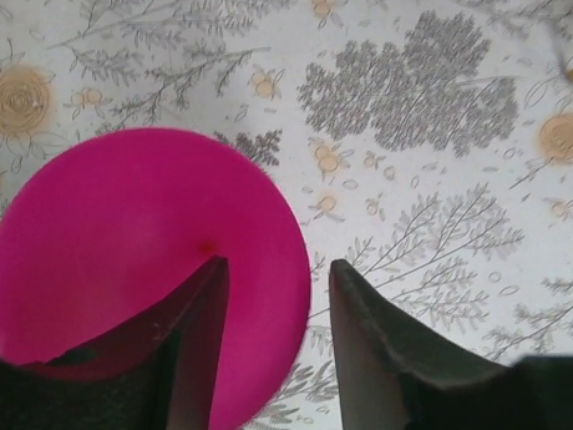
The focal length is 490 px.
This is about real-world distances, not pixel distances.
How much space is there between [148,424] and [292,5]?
0.919ft

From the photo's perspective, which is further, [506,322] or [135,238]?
[506,322]

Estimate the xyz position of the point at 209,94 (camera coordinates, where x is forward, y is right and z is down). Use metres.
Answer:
(0.294, -0.047, -0.074)

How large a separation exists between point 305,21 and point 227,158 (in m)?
0.179

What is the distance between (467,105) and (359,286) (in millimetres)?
212

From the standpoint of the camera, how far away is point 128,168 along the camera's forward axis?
0.148m

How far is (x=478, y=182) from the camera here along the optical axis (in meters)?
0.288

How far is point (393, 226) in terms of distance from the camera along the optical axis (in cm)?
28.8

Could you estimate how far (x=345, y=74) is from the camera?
0.963ft

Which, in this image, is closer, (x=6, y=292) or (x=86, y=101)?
(x=6, y=292)

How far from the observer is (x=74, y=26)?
29.8 centimetres

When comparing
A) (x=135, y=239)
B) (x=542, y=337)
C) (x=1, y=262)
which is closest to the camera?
(x=1, y=262)

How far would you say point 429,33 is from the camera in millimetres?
294

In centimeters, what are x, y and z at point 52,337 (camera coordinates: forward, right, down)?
(13.0, -6.3, 3.3)

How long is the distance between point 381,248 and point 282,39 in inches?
5.55

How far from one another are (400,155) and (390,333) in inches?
8.42

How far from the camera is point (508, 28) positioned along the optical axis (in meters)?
0.294

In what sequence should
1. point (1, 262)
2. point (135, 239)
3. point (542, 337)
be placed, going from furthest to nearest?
point (542, 337)
point (135, 239)
point (1, 262)

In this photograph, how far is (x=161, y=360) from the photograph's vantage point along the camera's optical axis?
7.7 cm

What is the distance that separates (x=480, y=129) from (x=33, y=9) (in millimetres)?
287

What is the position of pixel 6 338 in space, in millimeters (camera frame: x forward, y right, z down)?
(127, -74, 33)

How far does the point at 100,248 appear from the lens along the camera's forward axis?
144 mm

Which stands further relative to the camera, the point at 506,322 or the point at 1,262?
the point at 506,322
